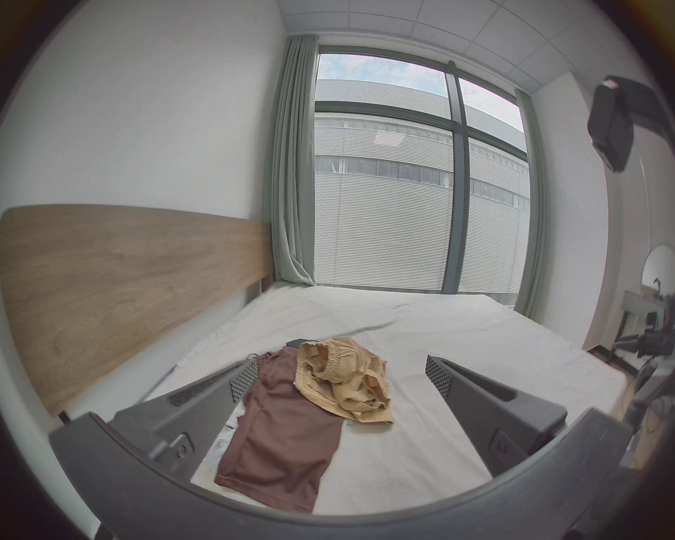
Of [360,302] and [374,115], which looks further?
[374,115]

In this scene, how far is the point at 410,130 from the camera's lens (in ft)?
4.508

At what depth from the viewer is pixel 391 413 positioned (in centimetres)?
37.1

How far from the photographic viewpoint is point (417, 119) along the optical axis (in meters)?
1.319

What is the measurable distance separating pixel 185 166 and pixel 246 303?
2.859 ft

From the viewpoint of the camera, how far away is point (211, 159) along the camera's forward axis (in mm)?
657

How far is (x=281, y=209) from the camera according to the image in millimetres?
1266

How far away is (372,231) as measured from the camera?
4.900ft

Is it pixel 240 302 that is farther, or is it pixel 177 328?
pixel 240 302

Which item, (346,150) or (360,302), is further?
(346,150)

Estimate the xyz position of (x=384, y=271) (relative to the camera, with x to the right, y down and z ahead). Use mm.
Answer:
(413, 4, 1549)

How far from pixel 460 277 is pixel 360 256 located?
95.8cm

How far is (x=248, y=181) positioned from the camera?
3.389 feet

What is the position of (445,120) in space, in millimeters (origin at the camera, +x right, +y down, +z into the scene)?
(1072, -1481, 1307)

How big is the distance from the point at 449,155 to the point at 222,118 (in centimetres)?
186.8

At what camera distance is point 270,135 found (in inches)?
46.75

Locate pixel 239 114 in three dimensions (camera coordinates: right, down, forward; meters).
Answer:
(-0.562, -0.905, 0.767)

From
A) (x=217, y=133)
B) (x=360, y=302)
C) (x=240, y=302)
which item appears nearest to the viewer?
(x=217, y=133)

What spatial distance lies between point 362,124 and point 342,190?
68.1 cm

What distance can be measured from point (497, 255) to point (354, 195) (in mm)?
1539

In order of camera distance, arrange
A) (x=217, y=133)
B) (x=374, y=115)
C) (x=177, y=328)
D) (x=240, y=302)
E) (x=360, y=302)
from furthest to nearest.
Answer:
(x=374, y=115) → (x=360, y=302) → (x=240, y=302) → (x=217, y=133) → (x=177, y=328)

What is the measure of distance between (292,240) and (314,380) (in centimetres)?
107.4

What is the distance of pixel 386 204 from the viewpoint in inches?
57.78
